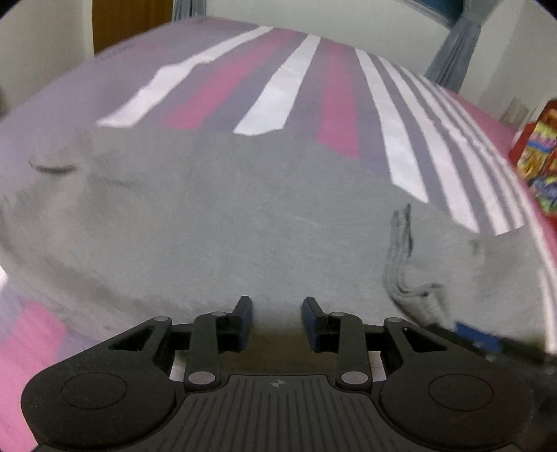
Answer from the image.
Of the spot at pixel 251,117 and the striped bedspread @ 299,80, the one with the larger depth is the striped bedspread @ 299,80.
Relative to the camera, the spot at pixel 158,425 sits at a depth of 3.9 cm.
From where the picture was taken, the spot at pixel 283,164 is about 26.2 cm away.
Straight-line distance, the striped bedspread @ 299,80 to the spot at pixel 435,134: 31.3 cm.
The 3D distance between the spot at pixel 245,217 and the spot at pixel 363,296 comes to 11.5 cm.
